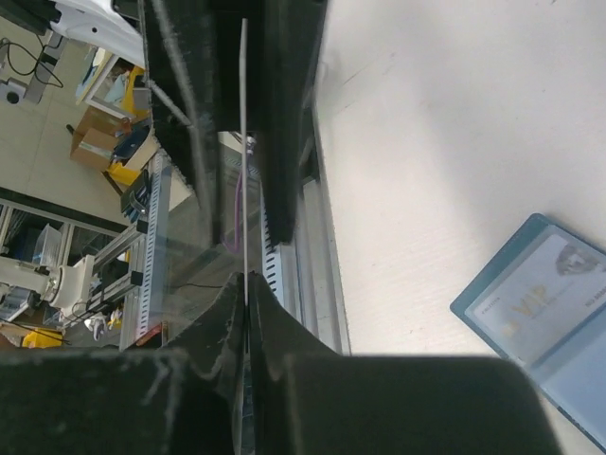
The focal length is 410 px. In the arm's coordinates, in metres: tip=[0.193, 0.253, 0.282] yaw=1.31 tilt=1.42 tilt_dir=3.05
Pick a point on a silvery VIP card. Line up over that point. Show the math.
Silvery VIP card: at (563, 282)
Spot straight below the gripper: (514, 357)
Gap right in the image: about 0.047 m
Gap up in the image: about 0.047 m
Image right, in the arm's axes = (cos(yaw), sin(yaw)) = (cos(1.31), sin(1.31)) = (0.258, 0.966)
Image up, in the arm's axes = (-sin(yaw), cos(yaw)) = (-0.966, 0.258)
Move = gap right * image right + gap up * image up = 0.047 * (0.258, 0.966) + 0.047 * (-0.966, 0.258) = (-0.033, 0.058) m
Goal = tip + move = (0.193, 0.253) + (-0.033, 0.058) = (0.160, 0.311) m
Length of the move = sqrt((-0.033)^2 + 0.058^2) = 0.067 m
Lined up to begin with (within 0.02 m)? 0.067 >= 0.02, so no
